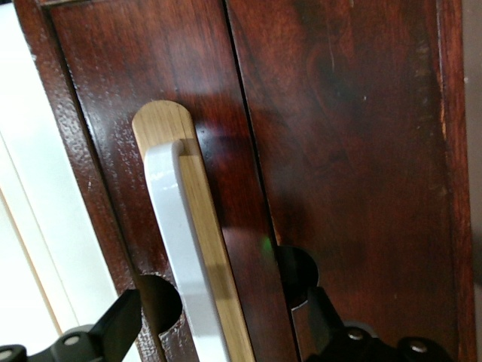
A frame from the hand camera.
Query: What's the planar correction from the current tool axis to the handle at (x=177, y=249)? In centimeters, please.
Result: 1.7 cm left / 2.9 cm up
Query: Move the end effector until it points at the pale wood strip at (x=215, y=249) — how far in each direction, sideways and vertical? In centimeters, please.
Result: 0.3 cm left / 1.8 cm up
Query: What's the camera depth reading for the pale wood strip at (x=215, y=249)? In centimeters, please.
Result: 16.1 cm
Query: If I'm looking through this camera, how far away is the handle at (x=177, y=249)? In centimeters, please.
Result: 12.9 cm
